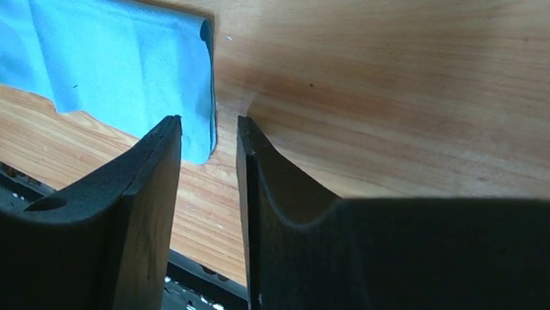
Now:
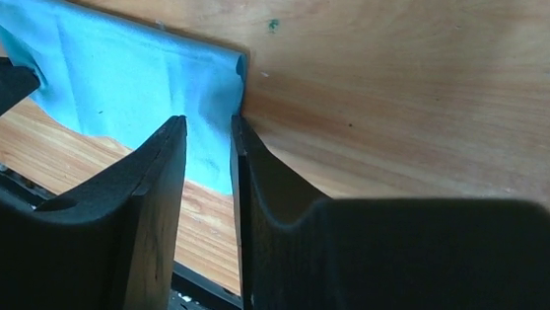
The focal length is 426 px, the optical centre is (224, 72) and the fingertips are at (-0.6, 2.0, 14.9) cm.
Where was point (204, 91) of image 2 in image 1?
[172, 60]
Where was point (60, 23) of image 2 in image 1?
out of view
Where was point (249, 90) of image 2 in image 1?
[215, 55]
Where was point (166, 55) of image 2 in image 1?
[134, 24]
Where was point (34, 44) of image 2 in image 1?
[7, 20]
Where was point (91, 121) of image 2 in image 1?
[65, 97]
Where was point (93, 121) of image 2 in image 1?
[67, 97]
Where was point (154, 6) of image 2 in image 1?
out of view
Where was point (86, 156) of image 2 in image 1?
[63, 136]
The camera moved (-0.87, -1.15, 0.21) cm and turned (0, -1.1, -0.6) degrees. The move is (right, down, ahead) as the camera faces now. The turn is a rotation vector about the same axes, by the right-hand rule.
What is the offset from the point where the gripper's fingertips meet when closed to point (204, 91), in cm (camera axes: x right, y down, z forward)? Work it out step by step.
Same point in image 1: (172, 60)
Lens distortion: small
With the camera's turn undone = (172, 60) rotated by (0, 1.1, 0.6) degrees = (180, 60)
Disparity in y = 60 - 91 = -31 px
Pixels from centre = 60 - 72 = -12 px
Depth = (focal length * move down - pixels from centre * move ahead) / disparity = (426 * (-1.15) - (-12) * 0.21) / (-31) = (-489.9 - (-2.52)) / (-31) = -487.38 / (-31) = 15.7 cm
Right of the camera = (x - centre x) * depth / focal length = (204 - 224) * 15.7 / 426 = -0.7 cm
Down from the camera = (y - centre y) * depth / focal length = (91 - 72) * 15.7 / 426 = 0.7 cm
Offset = (right, down, depth) - fingertips = (-0.7, 0.7, 15.7) - (-0.6, 2.0, 14.9) = (-0.1, -1.3, 0.8) cm
Between the fingers? maybe
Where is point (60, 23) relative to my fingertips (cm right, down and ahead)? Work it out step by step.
Same point in image 1: out of view, so can't triangulate
Estimated depth ≈ 17.1 cm
Right of the camera = (x - centre x) * depth / focal length = (60 - 224) * 17.1 / 426 = -6.6 cm
Down from the camera = (y - centre y) * depth / focal length = (23 - 72) * 17.1 / 426 = -2.0 cm
Offset = (right, down, depth) - fingertips = (-6.6, -2.0, 17.1) - (-0.6, 2.0, 14.9) = (-6.0, -4.0, 2.2) cm
Between the fingers? no
